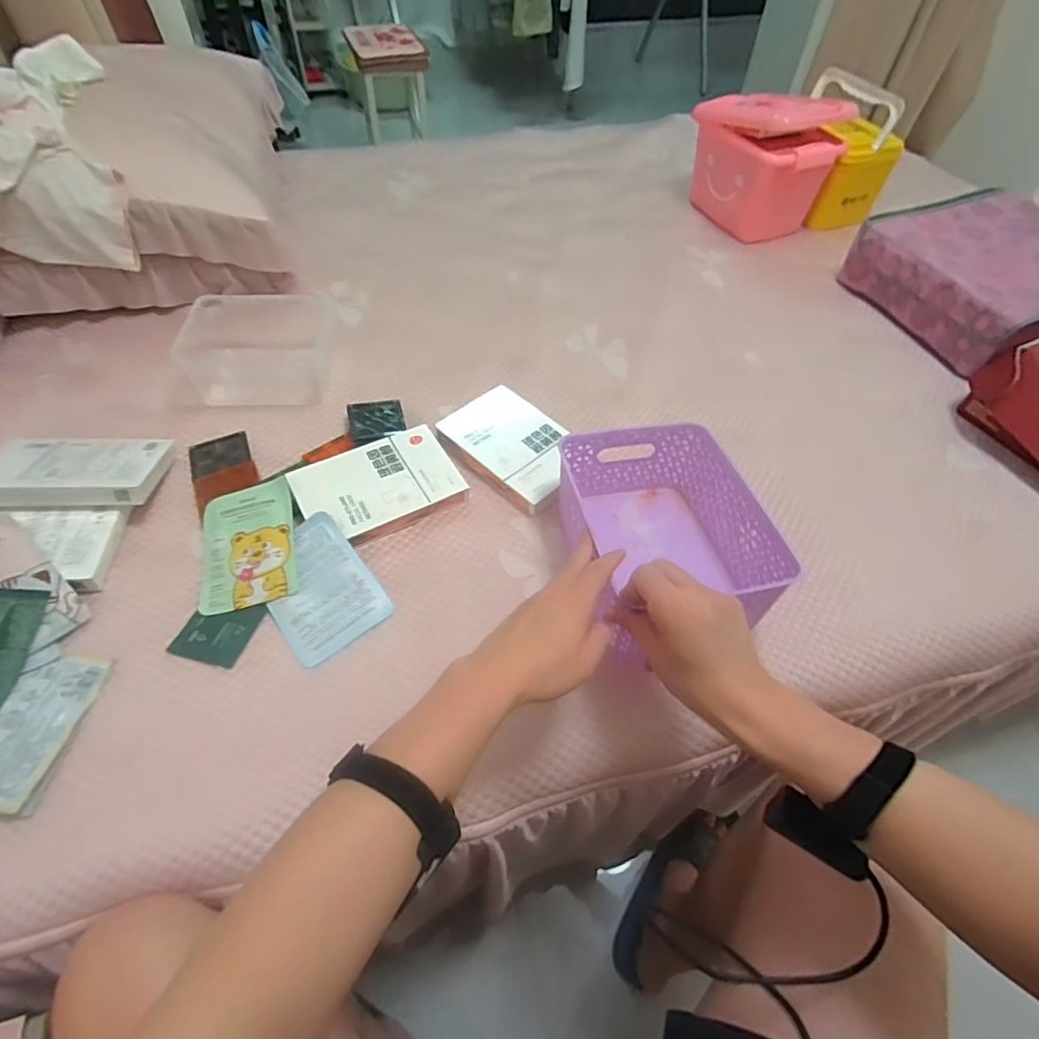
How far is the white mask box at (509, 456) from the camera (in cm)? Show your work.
Endpoints: (455, 411), (554, 493)
Real size ≈ 17.3 cm
Apparent size = √((554 − 455)² + (493 − 411)²) = 129 px
Focal length ≈ 570 px
Depth = focal length × real size ÷ apparent size = 570 × 17.3 ÷ 129 = 76.4 cm
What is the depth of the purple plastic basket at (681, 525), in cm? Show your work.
Endpoints: (567, 539), (786, 541)
Real size ≈ 24.3 cm
Apparent size = √((786 − 567)² + (541 − 539)²) = 219 px
Depth = focal length × real size ÷ apparent size = 570 × 24.3 ÷ 219 = 63.2 cm
